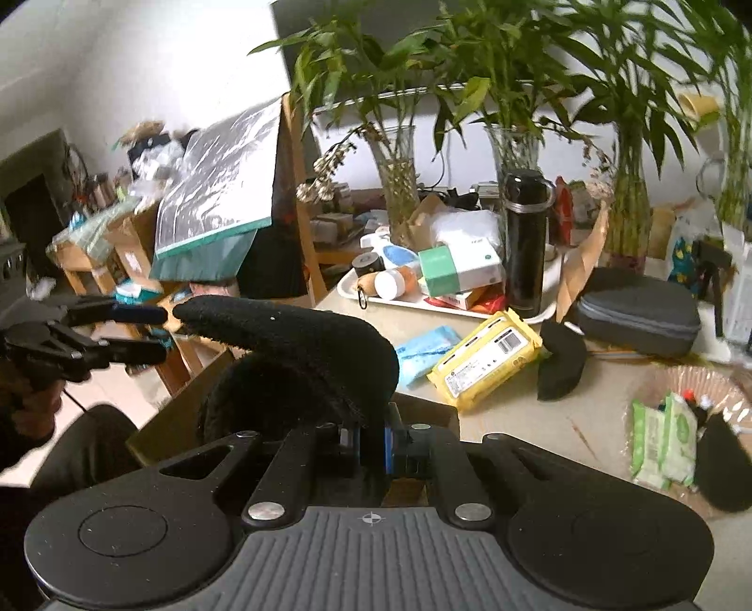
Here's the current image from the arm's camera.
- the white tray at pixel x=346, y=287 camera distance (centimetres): 73.5
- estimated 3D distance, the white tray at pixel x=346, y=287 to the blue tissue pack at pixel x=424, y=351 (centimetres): 27.3
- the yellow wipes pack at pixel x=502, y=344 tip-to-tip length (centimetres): 14.4
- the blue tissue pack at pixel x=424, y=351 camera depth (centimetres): 52.8
